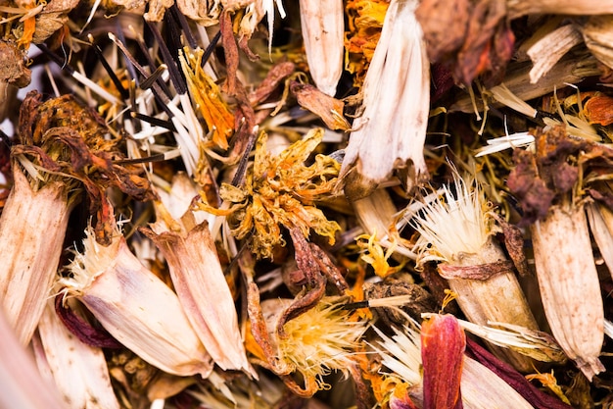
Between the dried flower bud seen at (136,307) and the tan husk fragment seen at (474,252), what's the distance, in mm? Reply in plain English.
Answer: The distance is about 30 mm.
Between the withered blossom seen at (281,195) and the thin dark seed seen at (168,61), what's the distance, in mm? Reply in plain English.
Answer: The distance is about 16 mm.
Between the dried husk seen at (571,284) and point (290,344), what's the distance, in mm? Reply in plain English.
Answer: The distance is about 25 mm.
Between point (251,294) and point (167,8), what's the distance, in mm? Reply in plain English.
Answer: The distance is about 27 mm.
